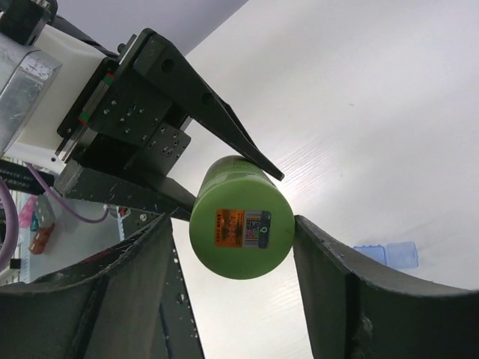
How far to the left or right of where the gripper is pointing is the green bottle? 5 mm to the right.
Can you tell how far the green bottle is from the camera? Approx. 133 mm.
